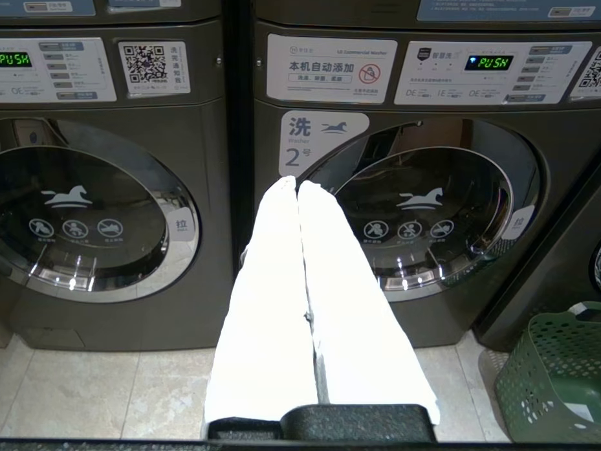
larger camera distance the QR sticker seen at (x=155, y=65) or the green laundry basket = The green laundry basket.
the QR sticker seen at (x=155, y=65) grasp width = 9.7 centimeters.
